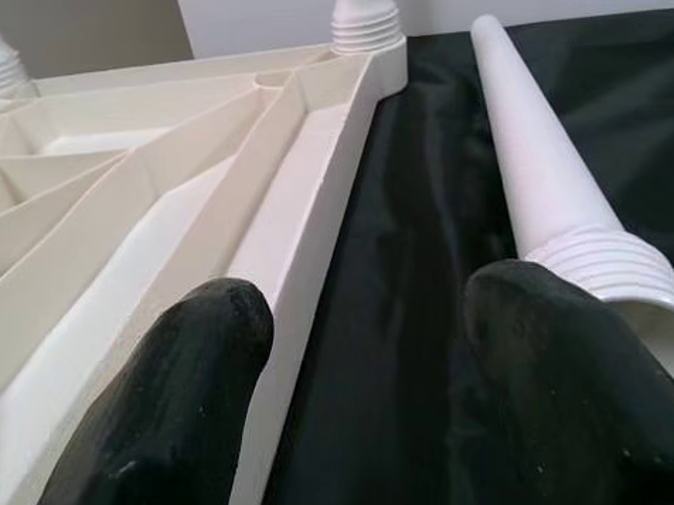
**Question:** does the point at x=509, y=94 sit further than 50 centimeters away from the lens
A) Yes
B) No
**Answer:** B) No

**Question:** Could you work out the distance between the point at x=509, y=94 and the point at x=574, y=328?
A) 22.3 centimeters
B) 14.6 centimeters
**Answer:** A) 22.3 centimeters

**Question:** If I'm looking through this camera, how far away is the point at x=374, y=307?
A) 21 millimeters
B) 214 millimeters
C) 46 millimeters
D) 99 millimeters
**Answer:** B) 214 millimeters

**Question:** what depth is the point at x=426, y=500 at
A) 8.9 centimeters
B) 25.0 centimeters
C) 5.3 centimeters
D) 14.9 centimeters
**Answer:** D) 14.9 centimeters

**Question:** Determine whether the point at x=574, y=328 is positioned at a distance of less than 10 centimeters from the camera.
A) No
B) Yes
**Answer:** B) Yes

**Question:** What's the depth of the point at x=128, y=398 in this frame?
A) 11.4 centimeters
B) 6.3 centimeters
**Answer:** B) 6.3 centimeters

